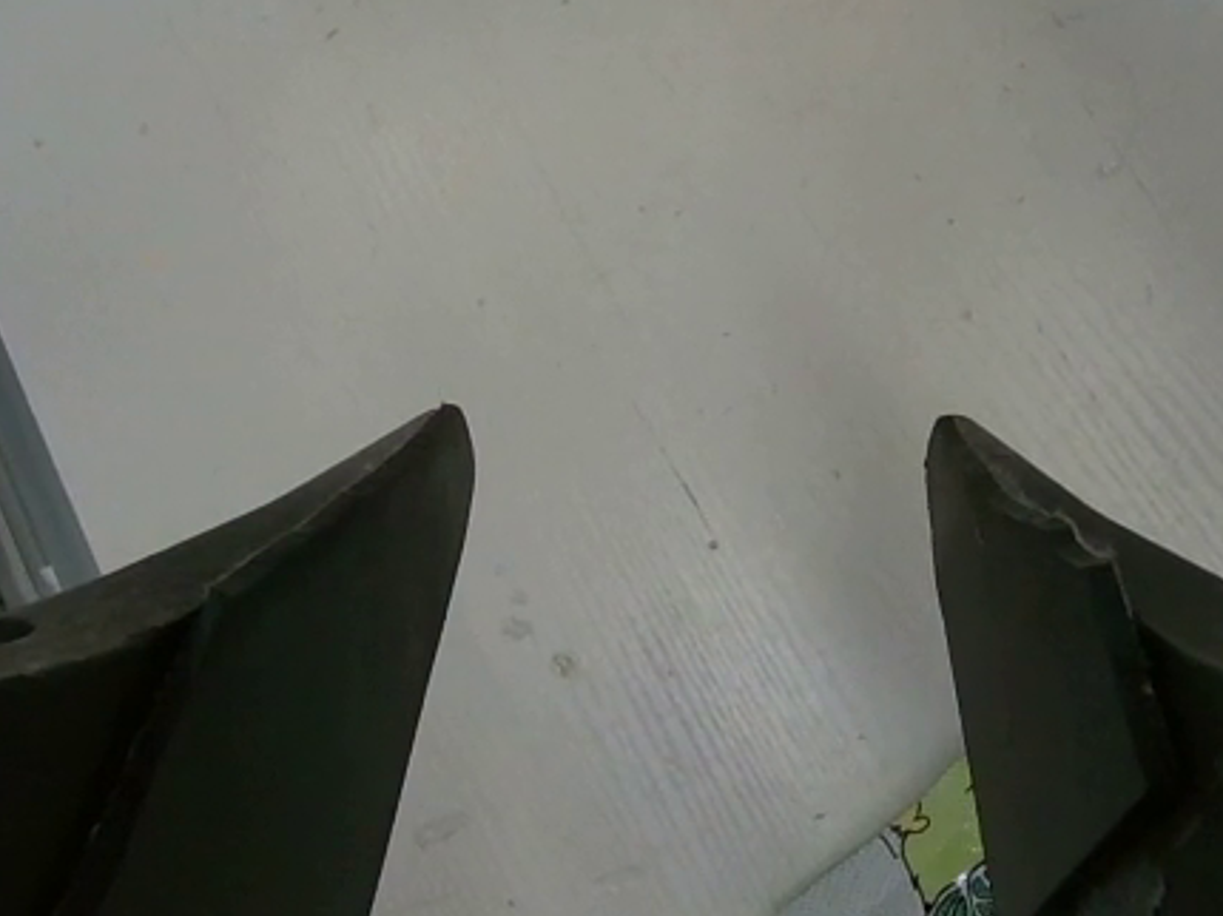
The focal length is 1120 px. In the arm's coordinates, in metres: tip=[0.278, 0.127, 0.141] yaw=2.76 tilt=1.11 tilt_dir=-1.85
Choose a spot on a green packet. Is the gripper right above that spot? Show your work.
Green packet: at (903, 914)
Where the gripper would land: (814, 495)
Gap right in the image ≈ 0.020 m
Gap up in the image ≈ -0.093 m
Image right, in the arm's axes = (cos(yaw), sin(yaw)) = (cos(2.76), sin(2.76)) = (-0.928, 0.372)
Image up, in the arm's axes = (-sin(yaw), cos(yaw)) = (-0.372, -0.928)
Move = gap right * image right + gap up * image up = 0.020 * (-0.928, 0.372) + (-0.093) * (-0.372, -0.928) = (0.016, 0.094) m
New position = tip + move = (0.278, 0.127) + (0.016, 0.094) = (0.294, 0.221) m
Distance to move = sqrt(0.016^2 + 0.094^2) = 0.095 m
Lined up (within 0.02 m)? 0.095 >= 0.02, so no
